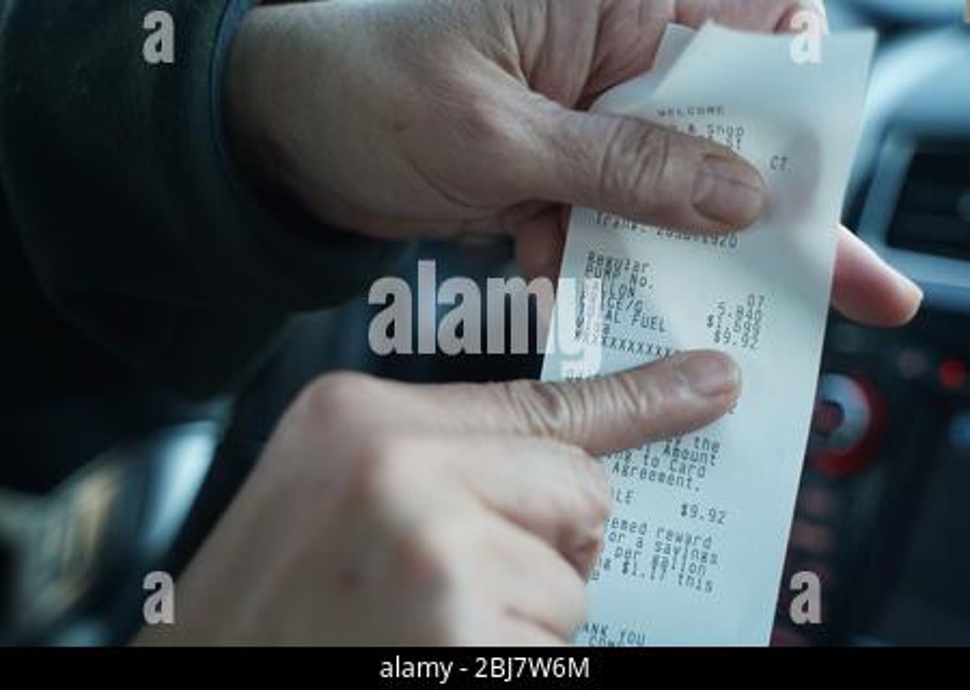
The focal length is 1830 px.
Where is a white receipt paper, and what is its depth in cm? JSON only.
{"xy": [725, 305], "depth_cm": 39.1}
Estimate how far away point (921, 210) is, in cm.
52.5
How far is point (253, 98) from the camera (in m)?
0.47
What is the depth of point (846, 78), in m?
0.39
